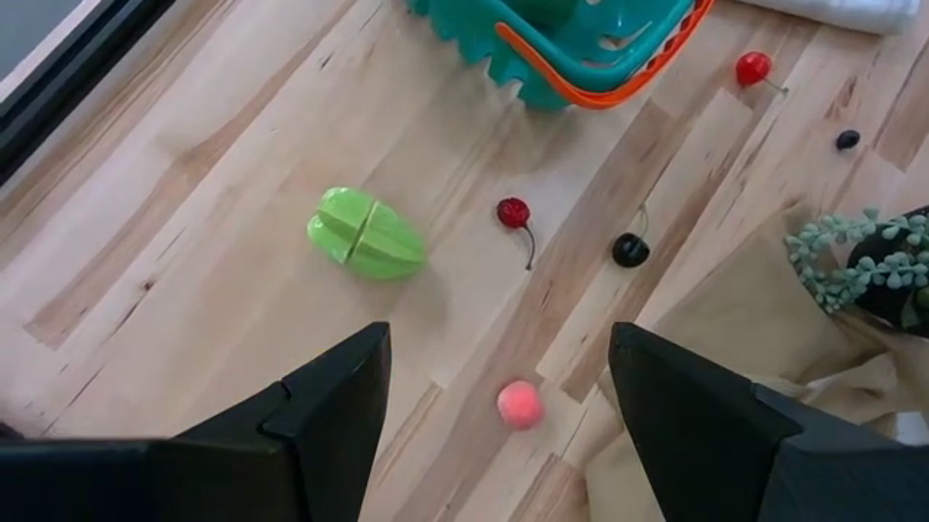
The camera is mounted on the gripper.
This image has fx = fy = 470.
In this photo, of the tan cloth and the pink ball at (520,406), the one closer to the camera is the pink ball.
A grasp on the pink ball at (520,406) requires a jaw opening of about 3 cm.
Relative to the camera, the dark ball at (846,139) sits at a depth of 39 cm.
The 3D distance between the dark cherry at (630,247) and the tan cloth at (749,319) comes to 12 cm.
